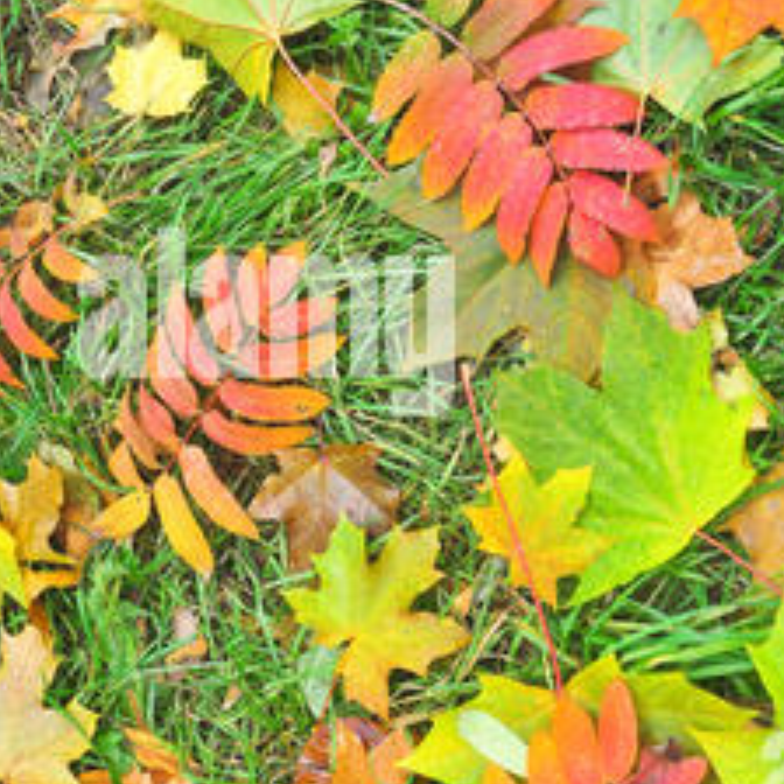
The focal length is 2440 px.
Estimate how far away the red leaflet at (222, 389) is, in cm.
99.7
